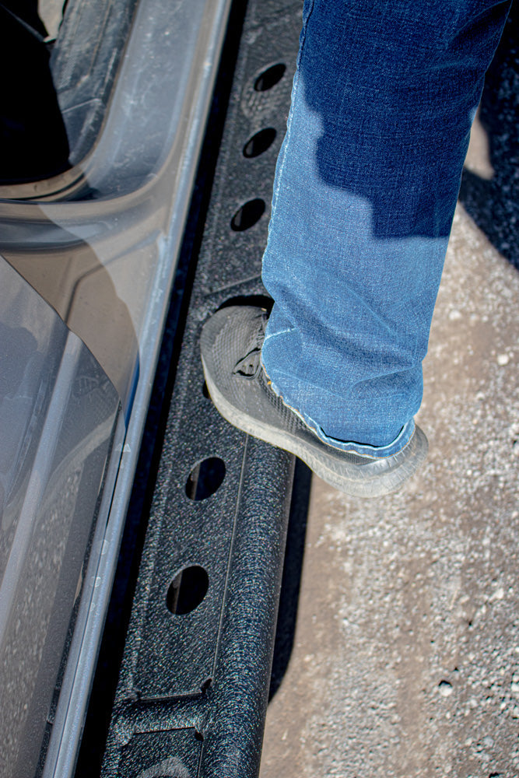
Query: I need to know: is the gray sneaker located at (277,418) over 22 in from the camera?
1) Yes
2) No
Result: 1
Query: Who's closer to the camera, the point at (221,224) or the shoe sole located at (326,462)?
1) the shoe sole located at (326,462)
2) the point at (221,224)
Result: 1
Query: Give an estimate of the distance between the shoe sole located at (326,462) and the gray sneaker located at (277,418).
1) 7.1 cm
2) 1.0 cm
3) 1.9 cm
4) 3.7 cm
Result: 1
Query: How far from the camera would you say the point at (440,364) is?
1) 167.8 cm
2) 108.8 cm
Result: 2
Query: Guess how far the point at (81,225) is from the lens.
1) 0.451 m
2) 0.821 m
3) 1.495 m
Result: 2
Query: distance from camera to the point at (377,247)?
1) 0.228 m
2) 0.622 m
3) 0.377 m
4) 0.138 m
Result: 2
